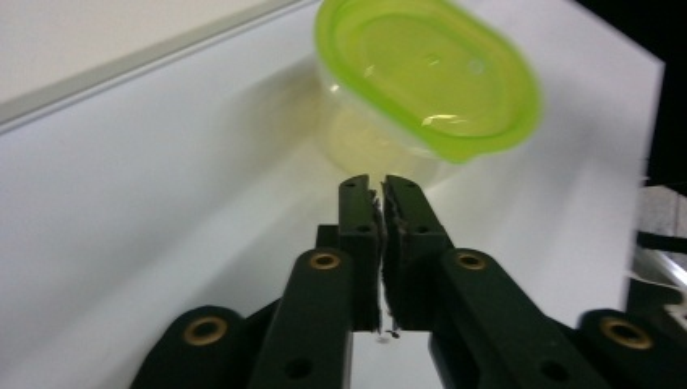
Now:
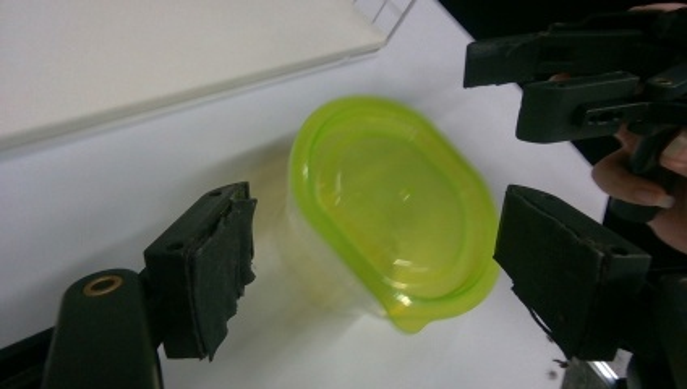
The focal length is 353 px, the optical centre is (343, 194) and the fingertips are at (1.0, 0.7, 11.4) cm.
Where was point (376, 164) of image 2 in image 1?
[399, 42]
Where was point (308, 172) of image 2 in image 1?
[335, 51]
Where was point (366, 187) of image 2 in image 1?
[394, 58]
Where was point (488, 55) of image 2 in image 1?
out of view
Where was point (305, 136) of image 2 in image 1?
[322, 23]
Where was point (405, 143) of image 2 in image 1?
[422, 20]
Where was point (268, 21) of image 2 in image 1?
out of view
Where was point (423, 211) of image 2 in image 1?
[453, 72]
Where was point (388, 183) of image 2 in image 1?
[413, 54]
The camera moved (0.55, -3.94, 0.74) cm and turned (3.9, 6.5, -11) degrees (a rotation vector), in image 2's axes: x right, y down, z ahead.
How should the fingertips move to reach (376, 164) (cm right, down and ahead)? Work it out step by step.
Same point in image 1: (399, 42)
Lens distortion: small
Corrected for the turn = (399, 42) rotated by (-3.9, -6.5, 11) degrees = (382, 81)
Shift in y = 81 − 164 = -83 px
Pixels from centre = 81 − 194 = -113 px
Depth = (focal length × move down − pixels from centre × move ahead) ÷ shift = (353 × (-3.94) − (-113) × 0.74) ÷ (-83) = (-1390.82 − (-83.62)) ÷ (-83) = -1307.2 ÷ (-83) = 15.7 cm
Right of the camera = (x − centre x) × depth ÷ focal length = (376 − 343) × 15.7 ÷ 353 = 1.5 cm
Down from the camera = (y − centre y) × depth ÷ focal length = (164 − 194) × 15.7 ÷ 353 = -1.3 cm
Offset = (right, down, depth) − fingertips = (1.5, -1.3, 15.7) − (1.0, 0.7, 11.4) = (0.5, -2.0, 4.3) cm
Would the fingertips close on that exact spot? no
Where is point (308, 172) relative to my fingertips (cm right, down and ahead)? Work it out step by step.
Same point in image 1: (335, 51)
Lens distortion: small
Corrected for the turn = (335, 51) rotated by (-3.9, -6.5, 11) degrees = (320, 75)
Shift in y = 75 − 172 = -97 px
Pixels from centre = 75 − 194 = -119 px
Depth = (focal length × move down − pixels from centre × move ahead) ÷ shift = (353 × (-3.94) − (-119) × 0.74) ÷ (-97) = (-1390.82 − (-88.06)) ÷ (-97) = -1302.76 ÷ (-97) = 13.4 cm
Right of the camera = (x − centre x) × depth ÷ focal length = (308 − 343) × 13.4 ÷ 353 = -1.3 cm
Down from the camera = (y − centre y) × depth ÷ focal length = (172 − 194) × 13.4 ÷ 353 = -0.8 cm
Offset = (right, down, depth) − fingertips = (-1.3, -0.8, 13.4) − (1.0, 0.7, 11.4) = (-2.3, -1.5, 2.0) cm
Would the fingertips close on that exact spot? no
